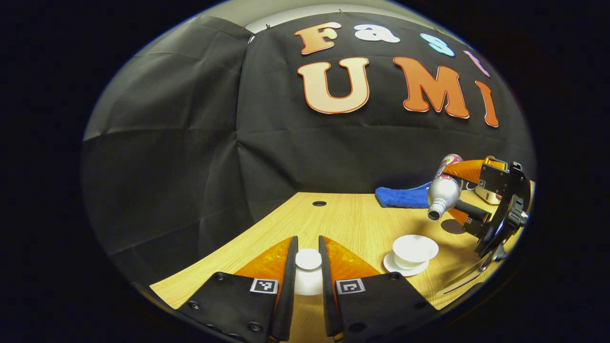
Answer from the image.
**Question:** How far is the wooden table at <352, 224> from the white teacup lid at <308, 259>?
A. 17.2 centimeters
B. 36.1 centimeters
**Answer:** B

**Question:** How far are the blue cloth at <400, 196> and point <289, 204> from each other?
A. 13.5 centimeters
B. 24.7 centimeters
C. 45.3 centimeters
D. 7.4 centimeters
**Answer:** C

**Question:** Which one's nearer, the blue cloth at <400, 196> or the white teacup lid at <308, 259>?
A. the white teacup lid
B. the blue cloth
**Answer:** A

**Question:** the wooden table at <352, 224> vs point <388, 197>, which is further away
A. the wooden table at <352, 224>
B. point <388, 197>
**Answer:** B

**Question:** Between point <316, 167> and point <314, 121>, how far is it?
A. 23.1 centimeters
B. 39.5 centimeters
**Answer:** A

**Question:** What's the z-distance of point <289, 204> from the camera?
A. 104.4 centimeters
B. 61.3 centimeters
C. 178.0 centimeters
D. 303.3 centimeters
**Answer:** B

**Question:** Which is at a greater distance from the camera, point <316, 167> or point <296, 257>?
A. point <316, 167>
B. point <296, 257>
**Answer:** A

